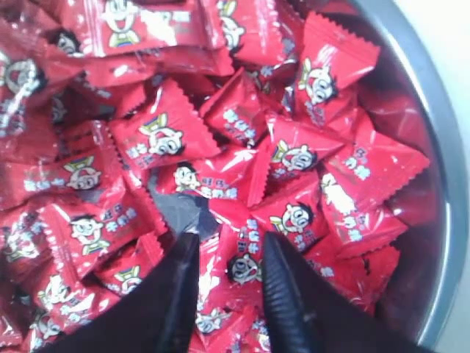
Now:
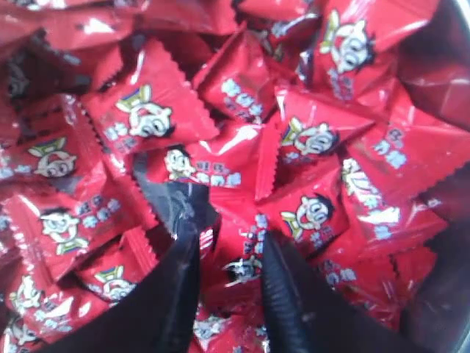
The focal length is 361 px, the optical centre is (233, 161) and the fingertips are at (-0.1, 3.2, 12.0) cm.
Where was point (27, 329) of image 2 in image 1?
[52, 323]
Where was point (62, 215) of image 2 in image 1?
[88, 220]
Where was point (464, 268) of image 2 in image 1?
[423, 263]
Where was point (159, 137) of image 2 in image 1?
[172, 154]
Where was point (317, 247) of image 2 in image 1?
[301, 248]
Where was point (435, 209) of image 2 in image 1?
[398, 216]
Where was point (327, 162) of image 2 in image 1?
[308, 176]
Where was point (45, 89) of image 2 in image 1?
[79, 117]
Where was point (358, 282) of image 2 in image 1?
[336, 278]
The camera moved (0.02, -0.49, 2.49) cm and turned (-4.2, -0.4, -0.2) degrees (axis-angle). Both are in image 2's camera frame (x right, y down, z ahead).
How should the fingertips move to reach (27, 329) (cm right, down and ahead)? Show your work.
Match in image 1: (52, 323)
Lens distortion: small
Corrected for the turn = (52, 323) rotated by (4.2, 0.4, 0.2) degrees = (60, 291)
Shift in y = 291 - 329 = -38 px
Pixels from centre = 291 - 161 = 130 px
Depth = (focal length * move down - pixels from centre * move ahead) / shift = (361 * (-0.49) - 130 * 2.49) / (-38) = (-176.89 - 323.7) / (-38) = -500.59 / (-38) = 13.2 cm
Right of the camera = (x - centre x) * depth / focal length = (27 - 233) * 13.2 / 361 = -7.5 cm
Down from the camera = (y - centre y) * depth / focal length = (329 - 161) * 13.2 / 361 = 6.1 cm
From the fingertips = (right, down, depth) - fingertips = (-7.5, 6.1, 13.2) - (-0.1, 3.2, 12.0) = (-7.4, 2.9, 1.2) cm
Between the fingers? no
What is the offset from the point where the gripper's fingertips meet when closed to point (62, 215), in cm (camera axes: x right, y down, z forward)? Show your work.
Match in image 1: (88, 220)
Lens distortion: small
Corrected for the turn = (88, 220) rotated by (4.2, 0.4, 0.2) degrees = (92, 192)
Shift in x = 92 - 62 = 30 px
Pixels from centre = 92 - 233 = -141 px
Depth = (focal length * move right - pixels from centre * move ahead) / shift = (361 * 0.02 - (-141) * 2.49) / 30 = (7.22 - (-351.09)) / 30 = 358.31 / 30 = 11.9 cm
Right of the camera = (x - centre x) * depth / focal length = (62 - 233) * 11.9 / 361 = -5.6 cm
Down from the camera = (y - centre y) * depth / focal length = (215 - 161) * 11.9 / 361 = 1.8 cm
From the fingertips = (right, down, depth) - fingertips = (-5.6, 1.8, 11.9) - (-0.1, 3.2, 12.0) = (-5.5, -1.4, -0.1) cm
Between the fingers? no
